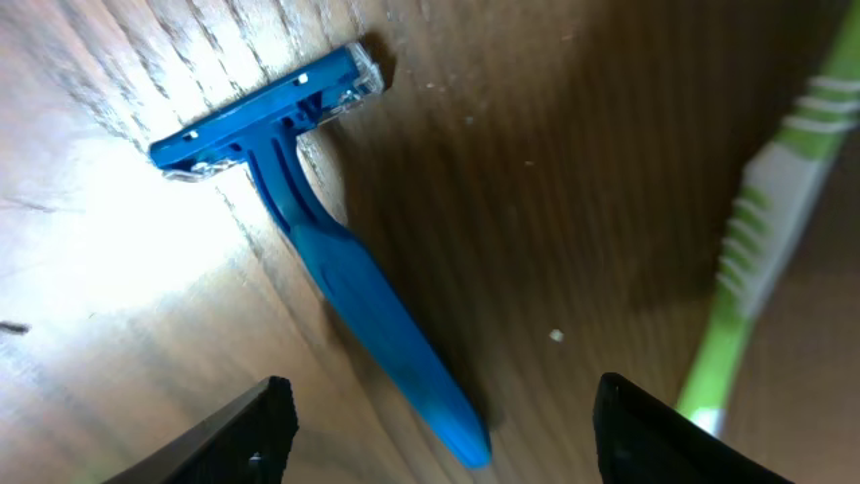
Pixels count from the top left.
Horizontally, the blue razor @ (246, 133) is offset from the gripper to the left.
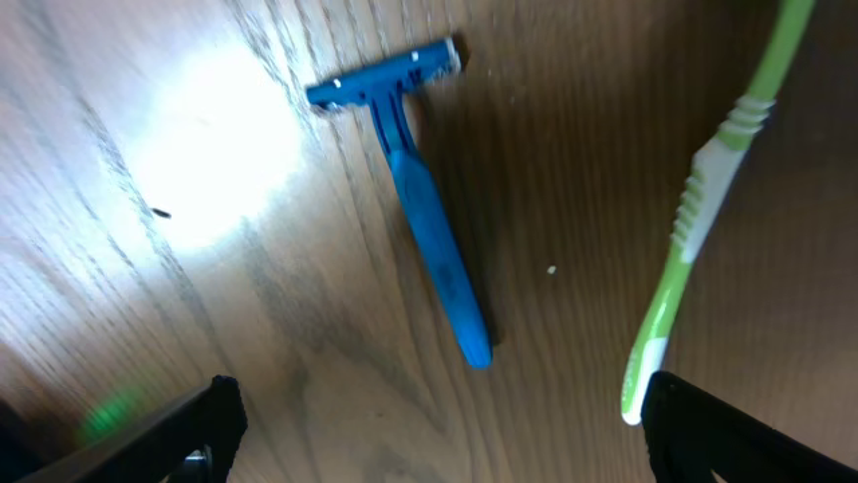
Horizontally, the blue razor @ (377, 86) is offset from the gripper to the left.
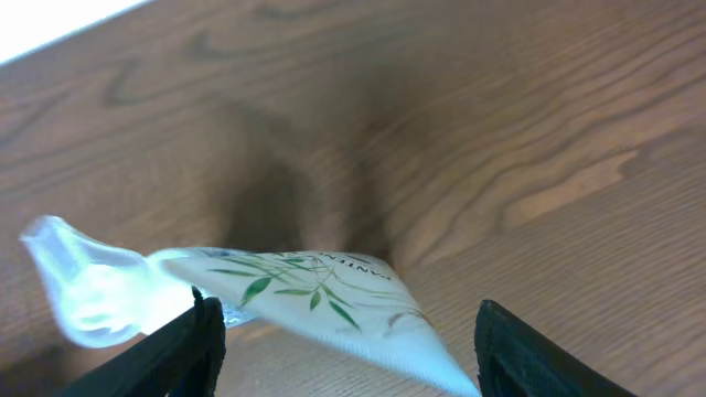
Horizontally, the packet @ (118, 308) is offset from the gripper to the left.
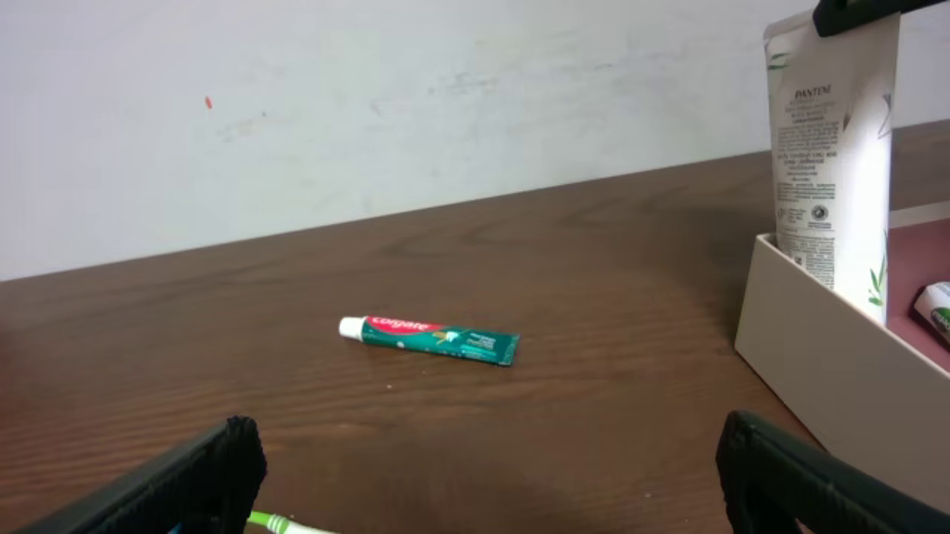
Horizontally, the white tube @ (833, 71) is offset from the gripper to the right.
